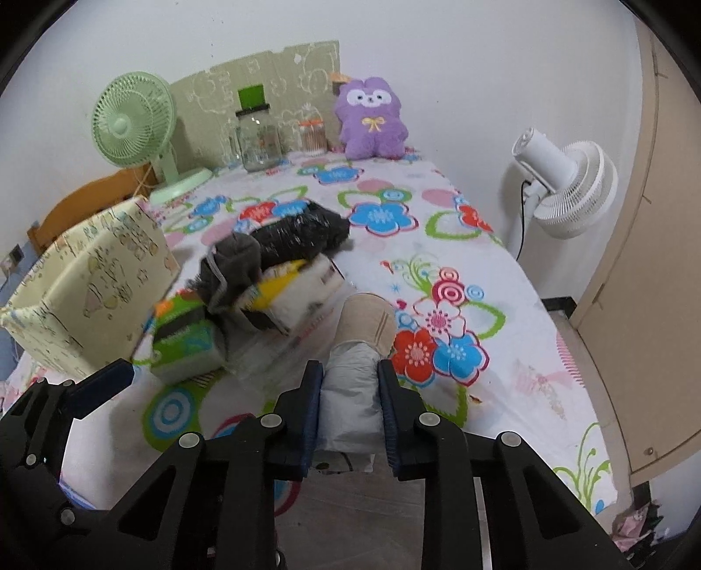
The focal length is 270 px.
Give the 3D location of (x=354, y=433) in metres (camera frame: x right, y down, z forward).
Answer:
(0.002, 0.048, 0.089)

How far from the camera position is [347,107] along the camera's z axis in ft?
1.474

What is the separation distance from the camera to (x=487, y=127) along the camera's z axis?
53.8 centimetres

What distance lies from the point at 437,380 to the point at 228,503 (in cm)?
13.5

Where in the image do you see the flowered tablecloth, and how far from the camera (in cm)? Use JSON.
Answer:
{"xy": [460, 272], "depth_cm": 22.0}

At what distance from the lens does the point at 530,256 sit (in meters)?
0.839

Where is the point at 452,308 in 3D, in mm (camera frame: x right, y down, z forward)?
(78, 6, 192)

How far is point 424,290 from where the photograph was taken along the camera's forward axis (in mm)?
208

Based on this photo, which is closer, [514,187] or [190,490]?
[190,490]

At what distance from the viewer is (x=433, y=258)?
237 millimetres

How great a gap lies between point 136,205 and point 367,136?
421mm

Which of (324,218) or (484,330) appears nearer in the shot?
(484,330)

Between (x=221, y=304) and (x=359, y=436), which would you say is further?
(x=221, y=304)

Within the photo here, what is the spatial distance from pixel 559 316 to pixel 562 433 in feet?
4.290

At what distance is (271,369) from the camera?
167 millimetres

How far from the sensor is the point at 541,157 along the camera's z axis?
42.5 cm

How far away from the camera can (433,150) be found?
1.959ft

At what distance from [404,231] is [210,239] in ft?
0.771
